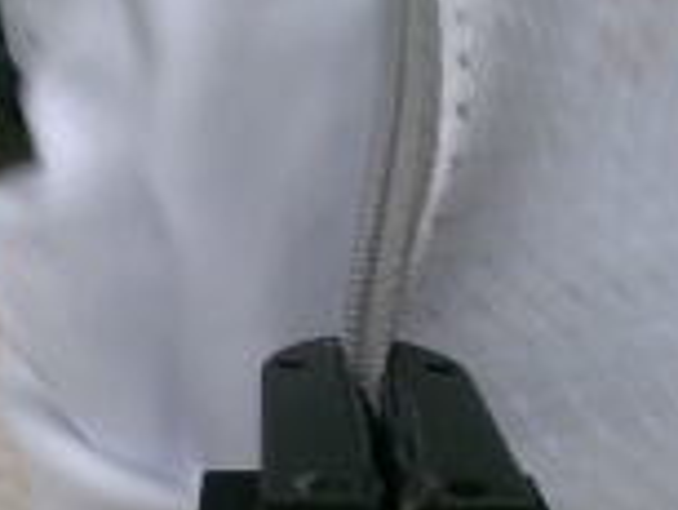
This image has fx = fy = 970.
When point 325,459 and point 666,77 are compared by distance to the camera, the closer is point 325,459.
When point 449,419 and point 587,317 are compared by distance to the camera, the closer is point 449,419.
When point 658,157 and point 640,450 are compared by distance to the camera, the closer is point 640,450.
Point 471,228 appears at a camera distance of 23.6 cm.
